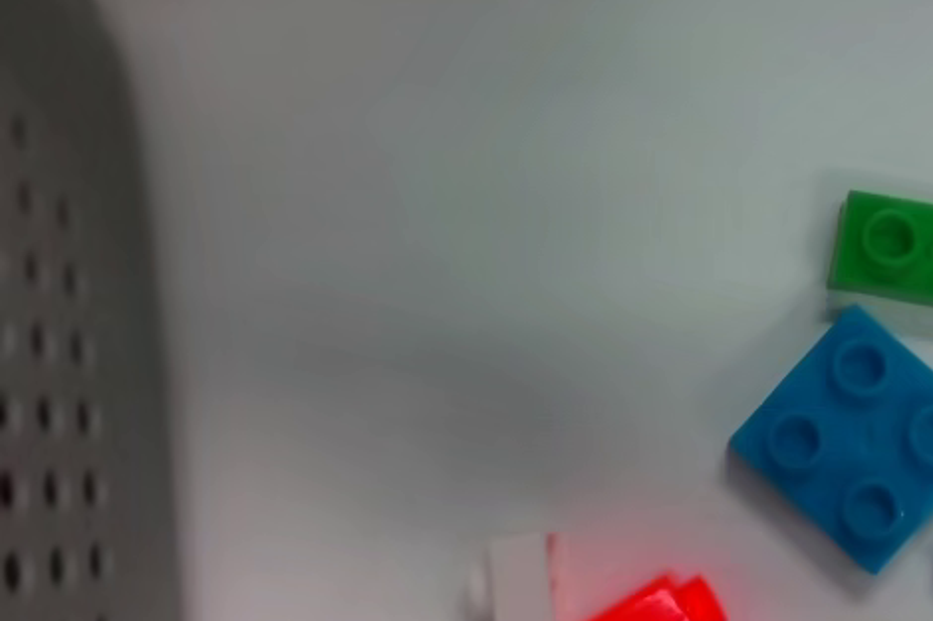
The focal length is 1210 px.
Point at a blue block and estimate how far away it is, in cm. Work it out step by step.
Location: (862, 435)
Edge pixels: (801, 509), (927, 369)
Span in the image = sqrt((927 - 801)^2 + (509 - 369)^2) = 188 px
True span ≈ 3.0 cm
Distance from the camera = focal length * true span / span in the image = 1210 * 3.0 / 188 = 19.3 cm
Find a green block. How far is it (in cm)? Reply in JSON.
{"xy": [910, 250], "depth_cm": 19.6}
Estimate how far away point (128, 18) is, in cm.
22.5
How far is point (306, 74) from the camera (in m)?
0.220
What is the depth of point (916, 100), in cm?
21.1
